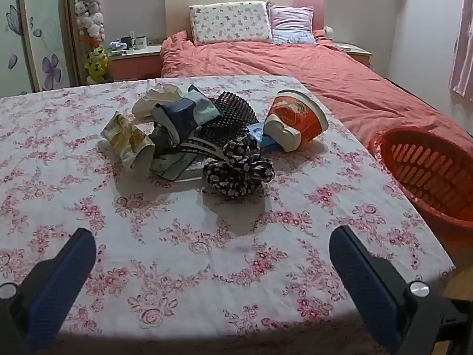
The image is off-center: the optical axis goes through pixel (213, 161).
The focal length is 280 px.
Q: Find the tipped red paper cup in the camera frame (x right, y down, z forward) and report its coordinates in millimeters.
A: (108, -43, 361)
